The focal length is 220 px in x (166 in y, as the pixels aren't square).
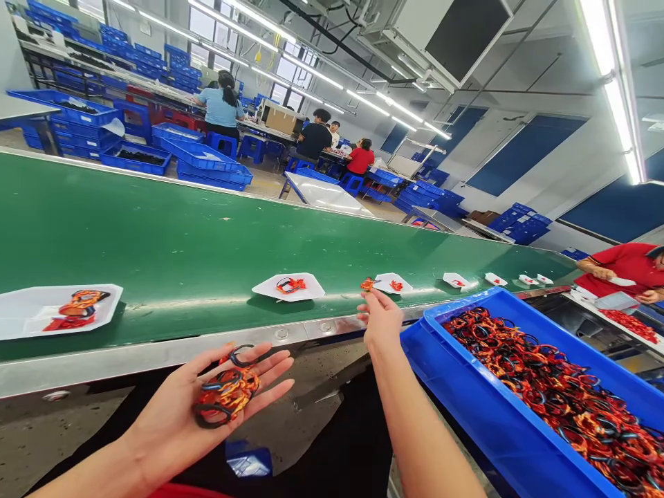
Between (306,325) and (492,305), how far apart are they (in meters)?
0.565

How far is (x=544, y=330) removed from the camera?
0.539 metres

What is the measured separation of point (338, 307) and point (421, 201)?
182.34 inches

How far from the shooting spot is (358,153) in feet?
12.510

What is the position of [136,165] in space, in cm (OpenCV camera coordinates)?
(-184.4, -104.5, 208.5)

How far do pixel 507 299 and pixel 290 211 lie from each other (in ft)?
2.483

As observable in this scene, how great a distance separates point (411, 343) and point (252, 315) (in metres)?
0.285

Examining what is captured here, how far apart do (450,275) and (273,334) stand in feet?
2.219

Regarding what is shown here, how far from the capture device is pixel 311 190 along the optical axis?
398.5cm

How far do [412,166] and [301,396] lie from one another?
632.9 cm

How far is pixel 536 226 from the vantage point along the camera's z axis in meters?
7.222

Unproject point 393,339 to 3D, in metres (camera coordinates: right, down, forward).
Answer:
(0.091, 0.176, 0.315)

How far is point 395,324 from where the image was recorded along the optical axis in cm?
33.6

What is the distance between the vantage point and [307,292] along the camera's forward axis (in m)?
0.435

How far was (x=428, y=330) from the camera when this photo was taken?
0.343 m

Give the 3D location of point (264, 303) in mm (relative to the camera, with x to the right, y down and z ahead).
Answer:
(-123, 132, 395)

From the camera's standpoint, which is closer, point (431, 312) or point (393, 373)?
point (393, 373)

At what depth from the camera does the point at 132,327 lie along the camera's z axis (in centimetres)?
28.8

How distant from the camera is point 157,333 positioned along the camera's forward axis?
0.945 ft
